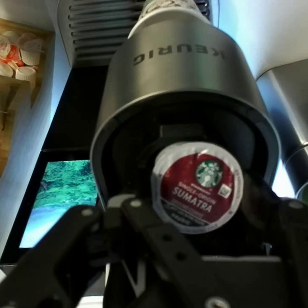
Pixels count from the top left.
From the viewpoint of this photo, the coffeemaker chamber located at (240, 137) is 18.5 cm away.
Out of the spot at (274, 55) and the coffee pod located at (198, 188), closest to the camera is the coffee pod located at (198, 188).
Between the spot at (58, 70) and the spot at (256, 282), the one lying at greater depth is the spot at (58, 70).
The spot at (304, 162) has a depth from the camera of 35.7 cm.
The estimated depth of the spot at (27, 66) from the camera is 40.2 cm.
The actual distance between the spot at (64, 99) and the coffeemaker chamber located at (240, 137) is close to 24.3 cm.
